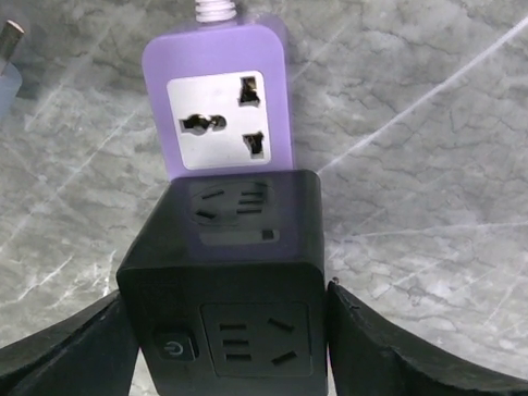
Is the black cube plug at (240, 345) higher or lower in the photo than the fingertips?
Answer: lower
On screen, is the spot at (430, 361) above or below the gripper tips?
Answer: below
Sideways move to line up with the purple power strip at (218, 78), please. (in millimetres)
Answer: 5 millimetres to the left
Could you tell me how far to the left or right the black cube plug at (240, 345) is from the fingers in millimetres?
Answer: 3 millimetres to the right
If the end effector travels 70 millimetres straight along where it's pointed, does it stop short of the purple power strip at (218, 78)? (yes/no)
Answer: no
